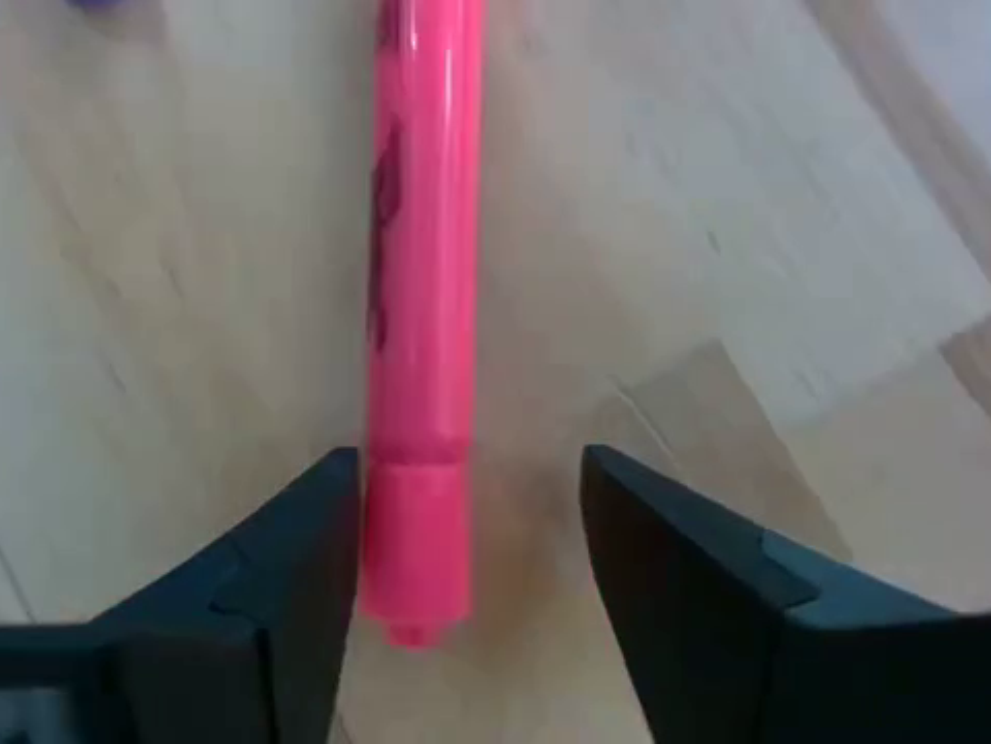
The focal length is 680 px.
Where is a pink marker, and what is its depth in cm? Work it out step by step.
Position in the image: (424, 311)
Endpoints: (369, 322), (474, 325)
Span in the image = sqrt((474 - 369)^2 + (325 - 322)^2) = 105 px
True span: about 1.7 cm
Depth = focal length * true span / span in the image = 680 * 1.7 / 105 = 11.0 cm
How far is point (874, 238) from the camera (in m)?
0.116
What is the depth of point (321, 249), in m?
0.123
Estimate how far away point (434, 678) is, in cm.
11.8
